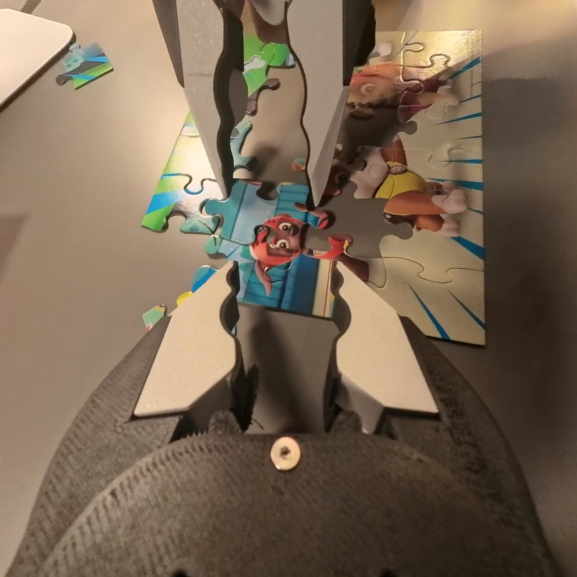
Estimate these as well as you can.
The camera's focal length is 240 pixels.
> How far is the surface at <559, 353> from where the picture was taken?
Roughly 0.128 metres.
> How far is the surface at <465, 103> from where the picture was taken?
Roughly 0.184 metres.
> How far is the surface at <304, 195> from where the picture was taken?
Roughly 0.176 metres.
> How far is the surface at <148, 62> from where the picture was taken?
Roughly 0.244 metres.
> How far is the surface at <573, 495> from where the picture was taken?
Roughly 0.110 metres.
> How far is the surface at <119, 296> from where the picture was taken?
Roughly 0.167 metres.
